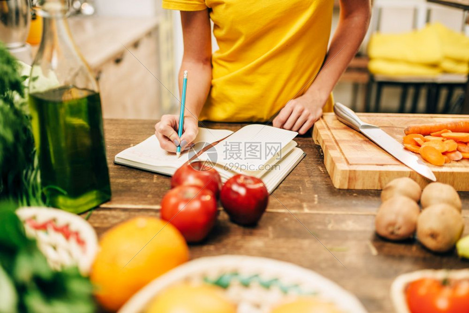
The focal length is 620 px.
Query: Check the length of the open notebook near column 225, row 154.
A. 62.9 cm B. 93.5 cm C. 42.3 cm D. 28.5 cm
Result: D
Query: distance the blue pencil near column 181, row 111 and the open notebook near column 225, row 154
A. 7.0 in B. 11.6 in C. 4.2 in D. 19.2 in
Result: C
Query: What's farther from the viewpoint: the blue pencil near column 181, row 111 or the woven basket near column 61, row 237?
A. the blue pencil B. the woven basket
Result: A
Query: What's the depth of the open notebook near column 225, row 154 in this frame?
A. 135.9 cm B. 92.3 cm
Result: B
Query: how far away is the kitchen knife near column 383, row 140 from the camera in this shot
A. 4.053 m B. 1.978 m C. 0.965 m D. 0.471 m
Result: C
